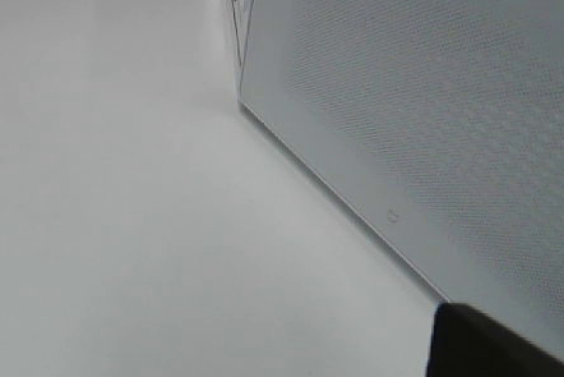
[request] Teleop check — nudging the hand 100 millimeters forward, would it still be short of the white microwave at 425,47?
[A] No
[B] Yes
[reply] [B] Yes
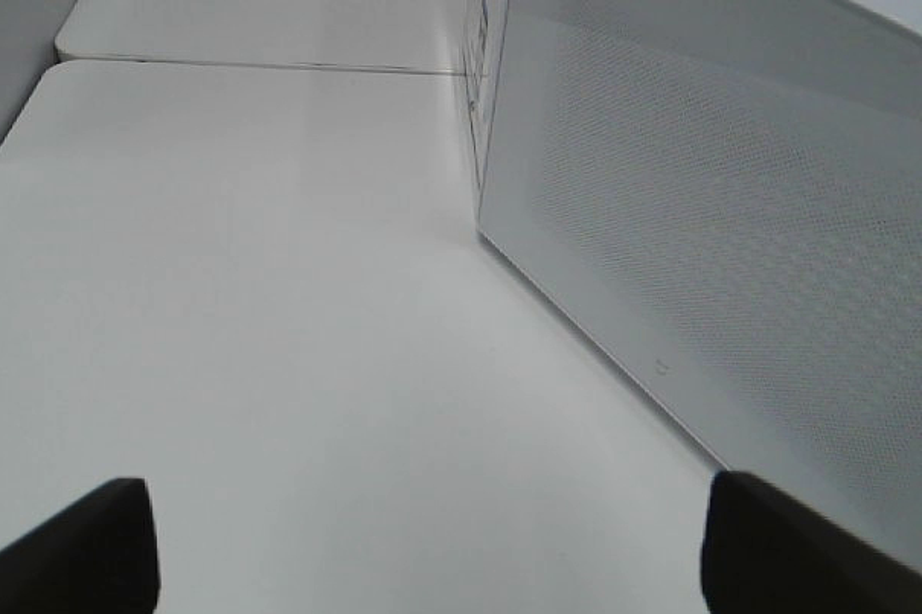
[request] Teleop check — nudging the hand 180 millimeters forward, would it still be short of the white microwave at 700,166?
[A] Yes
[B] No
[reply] [A] Yes
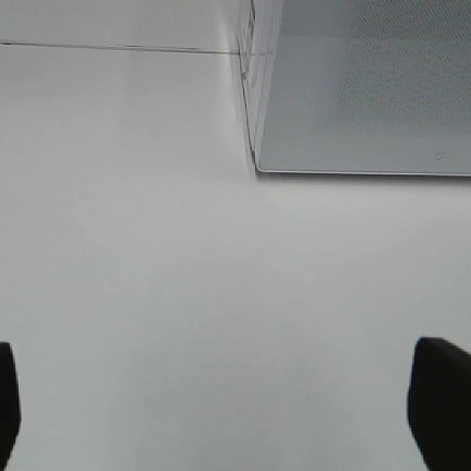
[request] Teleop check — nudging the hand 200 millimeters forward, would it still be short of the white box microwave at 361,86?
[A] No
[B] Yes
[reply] [B] Yes
